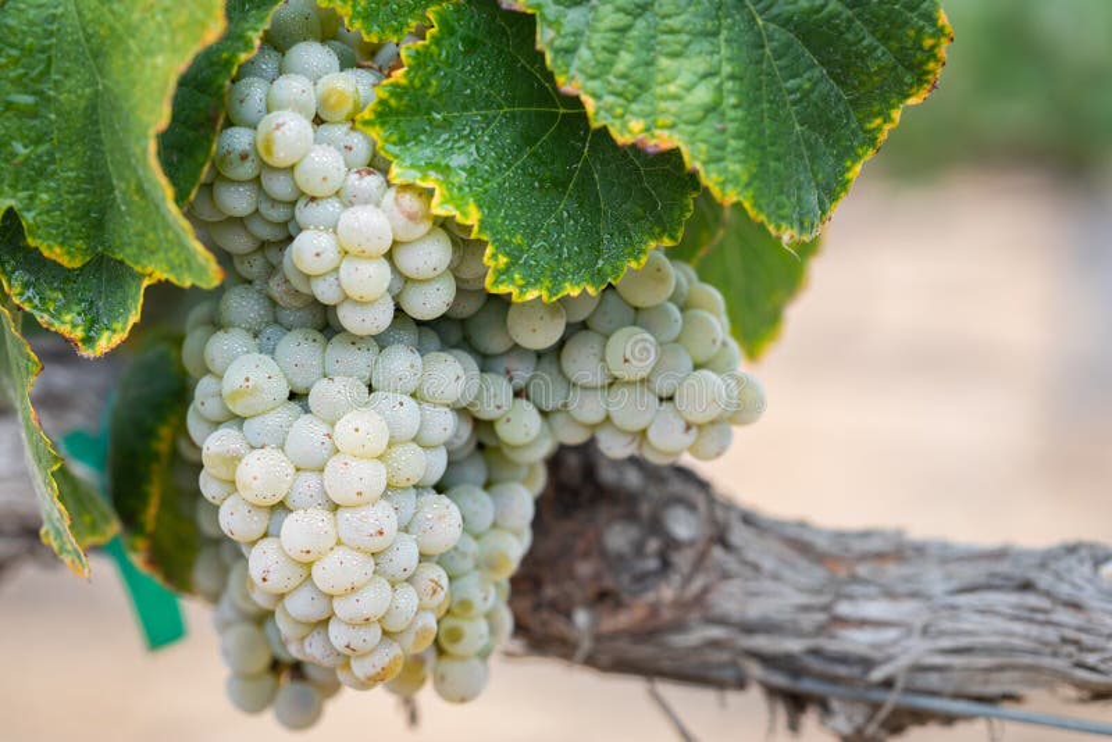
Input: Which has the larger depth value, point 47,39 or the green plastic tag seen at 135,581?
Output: green plastic tag seen at 135,581
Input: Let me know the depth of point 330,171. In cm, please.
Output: 36.4
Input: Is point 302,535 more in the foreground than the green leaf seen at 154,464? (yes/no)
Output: yes
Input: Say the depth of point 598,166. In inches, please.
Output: 14.8
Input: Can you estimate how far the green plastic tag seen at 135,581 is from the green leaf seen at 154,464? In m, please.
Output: 0.071
